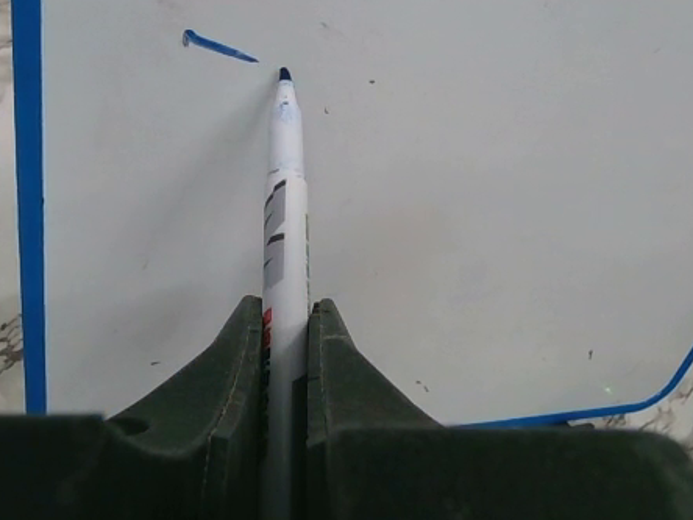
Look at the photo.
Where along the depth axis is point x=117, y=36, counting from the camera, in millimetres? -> 135 mm
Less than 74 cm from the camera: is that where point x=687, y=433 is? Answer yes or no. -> yes
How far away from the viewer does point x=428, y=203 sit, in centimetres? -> 19.6 cm
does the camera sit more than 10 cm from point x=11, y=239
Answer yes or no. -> yes
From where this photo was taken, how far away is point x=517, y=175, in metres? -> 0.202 m
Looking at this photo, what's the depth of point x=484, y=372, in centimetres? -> 25.5 cm
